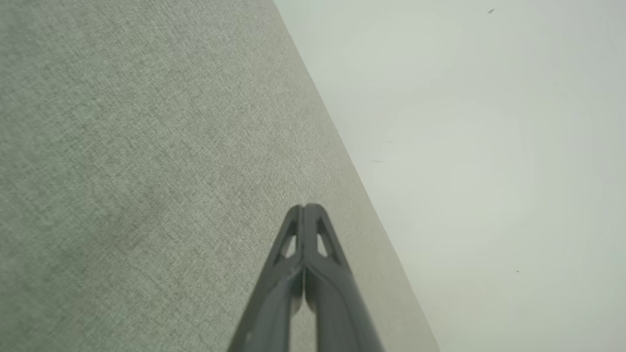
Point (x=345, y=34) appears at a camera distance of 22 in.
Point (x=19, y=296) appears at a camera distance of 4 in.
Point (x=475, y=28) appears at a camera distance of 21 in.
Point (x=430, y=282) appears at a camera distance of 31 in.
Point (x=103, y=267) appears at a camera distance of 5 in.
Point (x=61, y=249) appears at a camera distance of 5 in.
